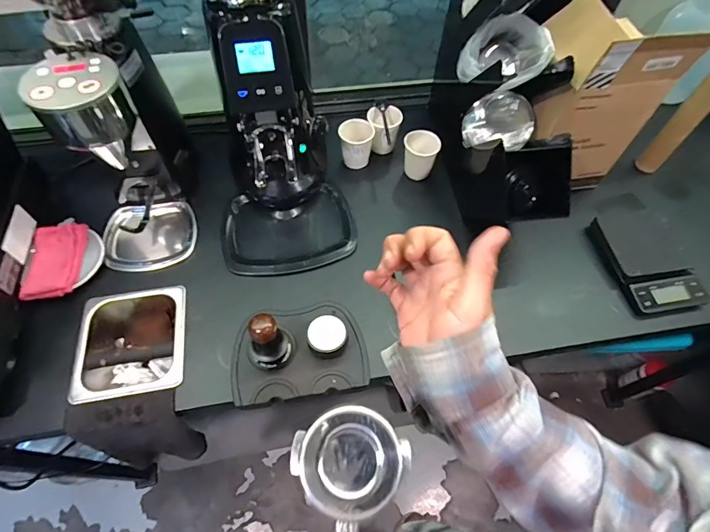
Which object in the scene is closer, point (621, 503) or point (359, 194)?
point (621, 503)

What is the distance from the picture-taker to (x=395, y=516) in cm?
126.5

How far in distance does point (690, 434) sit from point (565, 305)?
133.2 centimetres

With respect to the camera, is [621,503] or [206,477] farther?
[206,477]

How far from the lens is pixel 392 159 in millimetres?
874

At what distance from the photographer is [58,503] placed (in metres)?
1.347

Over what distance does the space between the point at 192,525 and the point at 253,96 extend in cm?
135.1

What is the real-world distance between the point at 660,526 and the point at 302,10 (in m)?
0.887

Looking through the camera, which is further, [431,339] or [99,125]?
[99,125]

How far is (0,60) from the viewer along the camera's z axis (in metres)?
0.639

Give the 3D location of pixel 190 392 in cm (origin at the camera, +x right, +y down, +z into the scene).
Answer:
(-27.2, 21.0, 67.4)

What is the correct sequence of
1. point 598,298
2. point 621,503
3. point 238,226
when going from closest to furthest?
point 621,503 < point 598,298 < point 238,226

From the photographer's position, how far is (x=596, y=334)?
67.6 centimetres

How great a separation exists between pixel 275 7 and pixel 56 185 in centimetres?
56.2

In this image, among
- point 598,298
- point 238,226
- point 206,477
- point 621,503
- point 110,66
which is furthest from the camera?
point 206,477

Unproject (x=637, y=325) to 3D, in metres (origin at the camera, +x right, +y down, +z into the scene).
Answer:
(0.478, 0.100, 0.689)

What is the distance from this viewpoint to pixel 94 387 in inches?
25.89

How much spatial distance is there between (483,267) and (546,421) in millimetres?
123

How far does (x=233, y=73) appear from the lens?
570mm

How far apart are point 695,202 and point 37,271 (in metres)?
1.347

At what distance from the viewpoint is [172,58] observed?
1.016 meters

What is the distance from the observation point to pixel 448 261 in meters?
0.317

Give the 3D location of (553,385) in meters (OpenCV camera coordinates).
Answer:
(0.768, 0.460, 1.570)
